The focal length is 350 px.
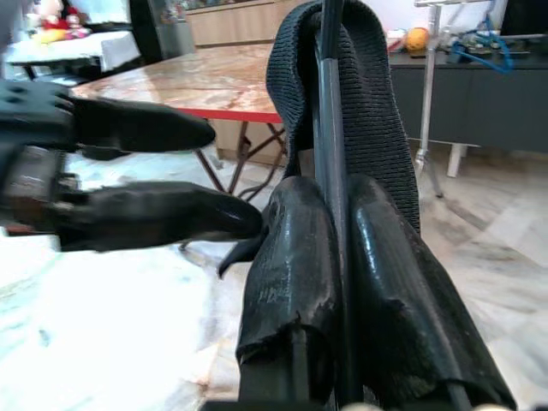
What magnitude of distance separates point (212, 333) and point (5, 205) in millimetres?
1029

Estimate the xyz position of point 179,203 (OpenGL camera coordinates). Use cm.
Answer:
(-3.8, 0.0, -13.7)

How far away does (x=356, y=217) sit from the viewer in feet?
0.243

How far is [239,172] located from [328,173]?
1.022m

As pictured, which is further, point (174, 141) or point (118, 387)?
point (118, 387)

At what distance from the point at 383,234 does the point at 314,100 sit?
0.203 feet

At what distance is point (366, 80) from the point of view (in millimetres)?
121

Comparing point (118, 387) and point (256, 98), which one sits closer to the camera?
point (256, 98)

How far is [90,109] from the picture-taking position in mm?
173

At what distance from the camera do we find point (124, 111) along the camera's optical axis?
0.183 meters

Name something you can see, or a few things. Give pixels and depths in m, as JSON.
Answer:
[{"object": "knitted cloth", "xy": [377, 102], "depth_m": 0.123}]

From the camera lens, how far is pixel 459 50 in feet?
4.406

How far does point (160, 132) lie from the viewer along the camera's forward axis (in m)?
0.197

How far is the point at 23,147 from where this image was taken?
0.427ft

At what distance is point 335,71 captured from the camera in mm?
105

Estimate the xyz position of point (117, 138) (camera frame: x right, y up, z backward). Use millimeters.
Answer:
(-85, 35, -184)

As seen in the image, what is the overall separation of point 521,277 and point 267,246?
51.78 inches

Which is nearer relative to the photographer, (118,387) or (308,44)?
(308,44)
